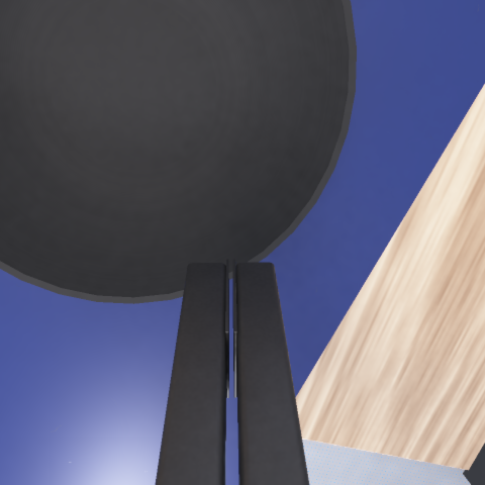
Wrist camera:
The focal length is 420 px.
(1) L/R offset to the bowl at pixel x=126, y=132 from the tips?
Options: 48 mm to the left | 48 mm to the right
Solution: 48 mm to the left
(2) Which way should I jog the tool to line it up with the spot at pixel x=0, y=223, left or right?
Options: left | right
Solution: left
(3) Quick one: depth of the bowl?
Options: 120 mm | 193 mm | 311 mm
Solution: 193 mm
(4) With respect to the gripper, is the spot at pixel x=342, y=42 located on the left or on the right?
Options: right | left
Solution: right
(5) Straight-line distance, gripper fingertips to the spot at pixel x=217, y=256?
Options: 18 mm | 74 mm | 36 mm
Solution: 74 mm
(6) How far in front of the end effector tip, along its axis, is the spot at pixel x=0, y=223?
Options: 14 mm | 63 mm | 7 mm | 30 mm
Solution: 63 mm
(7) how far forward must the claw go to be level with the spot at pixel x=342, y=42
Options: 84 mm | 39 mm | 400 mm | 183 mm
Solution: 84 mm
